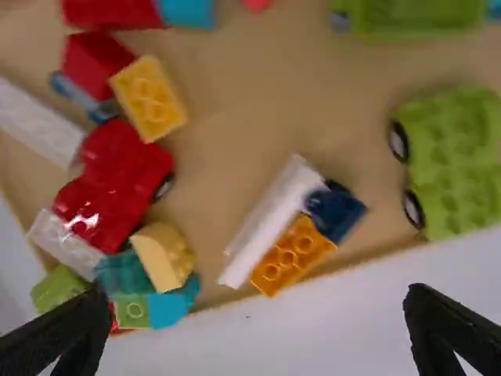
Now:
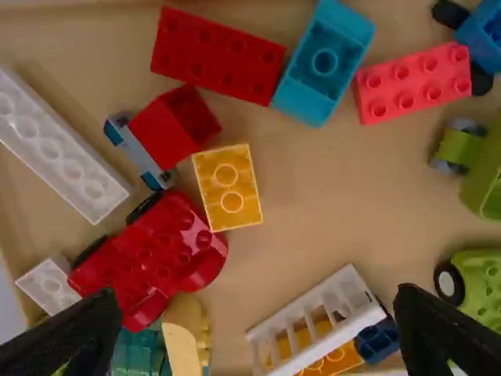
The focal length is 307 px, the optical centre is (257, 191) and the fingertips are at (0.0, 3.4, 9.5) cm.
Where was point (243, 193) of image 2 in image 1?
[162, 101]
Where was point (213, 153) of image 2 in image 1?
[127, 73]
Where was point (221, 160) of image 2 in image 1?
[135, 76]
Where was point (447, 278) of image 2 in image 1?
[398, 139]
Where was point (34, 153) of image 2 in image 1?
[11, 122]
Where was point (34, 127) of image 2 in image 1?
[7, 102]
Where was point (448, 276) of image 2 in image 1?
[398, 137]
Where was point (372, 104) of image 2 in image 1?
out of view
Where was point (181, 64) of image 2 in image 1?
[90, 13]
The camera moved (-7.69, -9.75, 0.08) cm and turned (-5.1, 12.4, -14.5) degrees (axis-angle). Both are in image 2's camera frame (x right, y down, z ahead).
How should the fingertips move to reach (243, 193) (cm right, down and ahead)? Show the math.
Match in image 1: (162, 101)
Lens distortion: small
Without the rotation = (162, 101) rotated by (5.1, -12.4, 14.5) degrees = (112, 28)
Shift in y = 28 - 193 = -165 px
Pixels from centre = 28 - 191 = -163 px
Depth = (focal length * move down - pixels from centre * move ahead) / shift = (307 * (-9.75) - (-163) * 0.08) / (-165) = (-2993.25 - (-13.04)) / (-165) = -2980.21 / (-165) = 18.1 cm
Right of the camera = (x - centre x) * depth / focal length = (243 - 257) * 18.1 / 307 = -0.8 cm
Down from the camera = (y - centre y) * depth / focal length = (193 - 191) * 18.1 / 307 = 0.1 cm
Offset = (right, down, depth) - fingertips = (-0.8, 0.1, 18.1) - (0.0, 3.4, 9.5) = (-0.8, -3.3, 8.6) cm
Would the fingertips close on that exact spot? no
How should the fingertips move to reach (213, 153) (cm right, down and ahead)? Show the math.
Match in image 1: (127, 73)
Lens distortion: small
Without the rotation = (127, 73) rotated by (5.1, -12.4, 14.5) degrees = (77, -19)
Shift in y = -19 - 153 = -172 px
Pixels from centre = -19 - 191 = -210 px
Depth = (focal length * move down - pixels from centre * move ahead) / shift = (307 * (-9.75) - (-210) * 0.08) / (-172) = (-2993.25 - (-16.8)) / (-172) = -2976.45 / (-172) = 17.3 cm
Right of the camera = (x - centre x) * depth / focal length = (213 - 257) * 17.3 / 307 = -2.5 cm
Down from the camera = (y - centre y) * depth / focal length = (153 - 191) * 17.3 / 307 = -2.1 cm
Offset = (right, down, depth) - fingertips = (-2.5, -2.1, 17.3) - (0.0, 3.4, 9.5) = (-2.5, -5.5, 7.8) cm
Would the fingertips close on that exact spot? no
